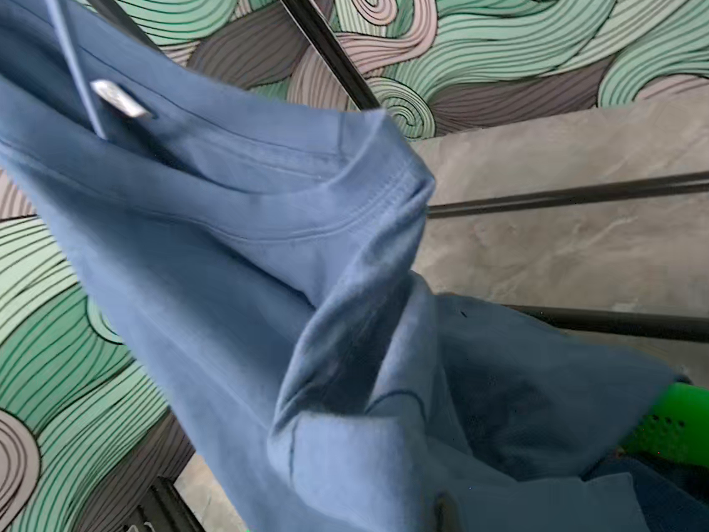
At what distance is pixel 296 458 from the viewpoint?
0.366 feet

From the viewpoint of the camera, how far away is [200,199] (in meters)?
0.185

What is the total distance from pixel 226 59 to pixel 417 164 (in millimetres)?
704

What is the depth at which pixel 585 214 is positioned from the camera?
0.476m

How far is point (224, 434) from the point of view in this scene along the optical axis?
17.6 cm

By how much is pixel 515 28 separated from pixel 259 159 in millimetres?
581

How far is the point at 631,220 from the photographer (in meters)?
0.429

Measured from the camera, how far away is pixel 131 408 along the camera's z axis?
0.719 meters

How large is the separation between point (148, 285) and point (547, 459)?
0.219m

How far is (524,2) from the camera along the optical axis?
566 mm

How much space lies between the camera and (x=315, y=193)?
169 millimetres

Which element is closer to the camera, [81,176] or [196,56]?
[81,176]

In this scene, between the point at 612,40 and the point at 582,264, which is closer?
the point at 582,264

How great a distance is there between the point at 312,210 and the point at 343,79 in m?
0.773

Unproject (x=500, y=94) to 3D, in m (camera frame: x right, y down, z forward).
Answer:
(0.253, -0.273, 0.699)

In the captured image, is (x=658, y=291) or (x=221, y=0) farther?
(x=221, y=0)

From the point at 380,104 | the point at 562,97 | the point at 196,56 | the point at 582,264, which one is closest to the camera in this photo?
the point at 582,264

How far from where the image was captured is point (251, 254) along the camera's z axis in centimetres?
18.7

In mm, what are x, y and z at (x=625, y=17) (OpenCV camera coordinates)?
(345, -295, 495)

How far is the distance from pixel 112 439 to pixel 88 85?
0.677 metres

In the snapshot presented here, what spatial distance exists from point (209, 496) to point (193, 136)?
23.10 inches

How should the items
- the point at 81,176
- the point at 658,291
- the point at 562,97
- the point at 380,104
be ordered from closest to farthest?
the point at 81,176
the point at 658,291
the point at 562,97
the point at 380,104

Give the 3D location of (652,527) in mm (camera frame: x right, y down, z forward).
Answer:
(146, 120, 184)
